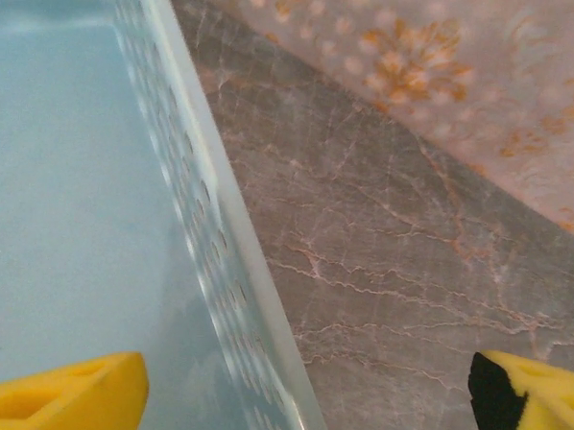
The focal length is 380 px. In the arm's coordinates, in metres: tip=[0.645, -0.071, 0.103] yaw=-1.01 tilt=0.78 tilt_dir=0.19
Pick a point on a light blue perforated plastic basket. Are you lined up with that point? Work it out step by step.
Light blue perforated plastic basket: at (117, 259)
Going straight down, the gripper lands at: (304, 370)
Offset right in the image ≈ -0.056 m
Offset up in the image ≈ 0.040 m
Image right, in the arm's axes = (cos(yaw), sin(yaw)) = (cos(-1.01), sin(-1.01)) = (0.532, -0.847)
Image up, in the arm's axes = (-sin(yaw), cos(yaw)) = (0.847, 0.532)
Move = offset right · image right + offset up · image up = -0.056 · (0.532, -0.847) + 0.040 · (0.847, 0.532) = (0.004, 0.069) m
Goal = tip + move = (0.645, -0.071) + (0.004, 0.069) = (0.649, -0.002) m
Distance to move = √(0.004² + 0.069²) = 0.069 m
Lined up (within 0.02 m)? 0.069 ≥ 0.02, so no
